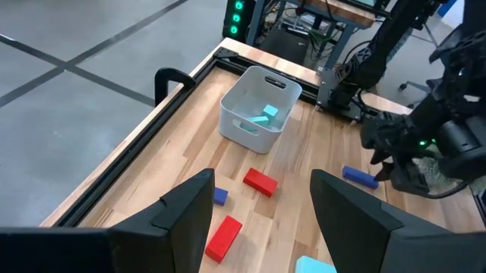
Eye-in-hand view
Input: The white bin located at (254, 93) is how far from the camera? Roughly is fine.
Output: About 25 inches.
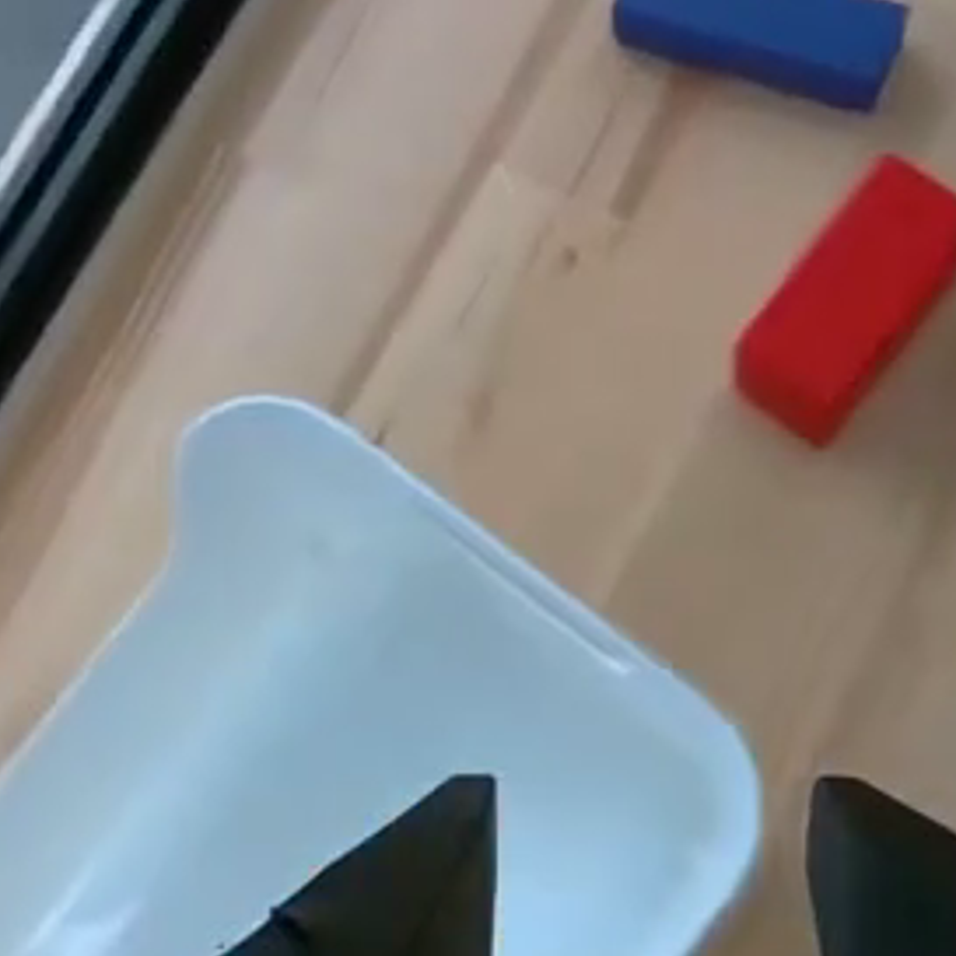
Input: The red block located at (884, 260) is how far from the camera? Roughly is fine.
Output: About 10 inches.
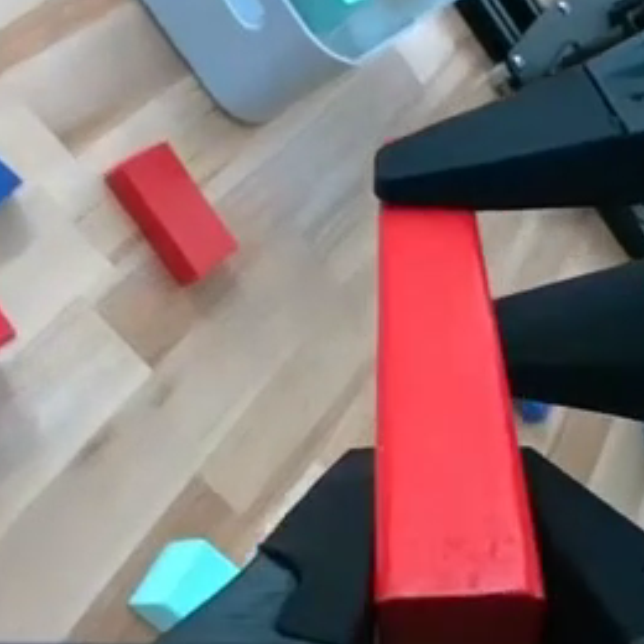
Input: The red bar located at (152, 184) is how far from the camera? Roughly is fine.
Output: About 14 inches.
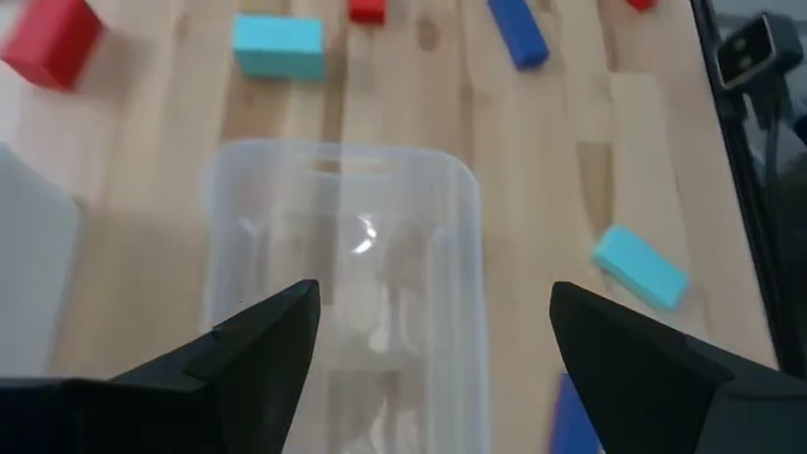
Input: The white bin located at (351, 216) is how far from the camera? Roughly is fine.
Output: About 11 inches.
